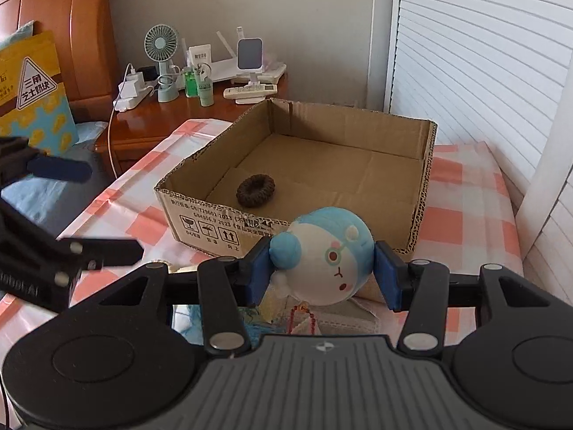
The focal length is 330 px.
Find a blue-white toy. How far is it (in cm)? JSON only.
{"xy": [325, 254], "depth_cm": 12.8}
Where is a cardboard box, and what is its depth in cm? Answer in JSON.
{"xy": [366, 163], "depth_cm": 44.0}
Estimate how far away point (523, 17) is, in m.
0.363
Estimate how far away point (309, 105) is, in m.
0.461
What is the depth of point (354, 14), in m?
0.926
